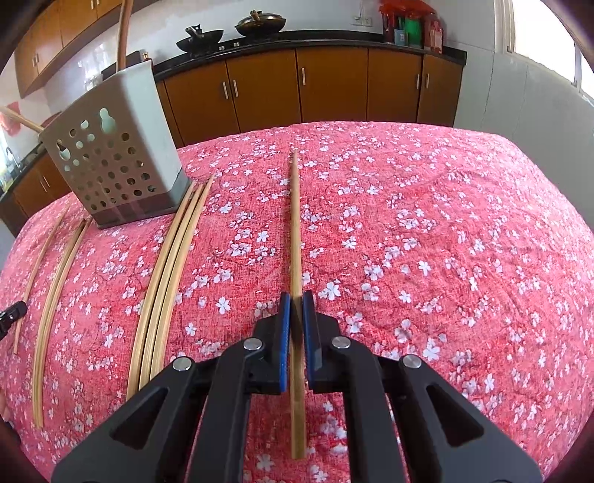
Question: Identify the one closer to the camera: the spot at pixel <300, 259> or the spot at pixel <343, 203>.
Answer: the spot at pixel <300, 259>

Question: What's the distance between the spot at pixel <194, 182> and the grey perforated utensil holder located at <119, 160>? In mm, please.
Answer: 90mm

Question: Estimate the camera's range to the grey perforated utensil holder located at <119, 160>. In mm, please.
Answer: 146mm

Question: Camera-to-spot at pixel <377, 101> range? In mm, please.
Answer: 1179mm

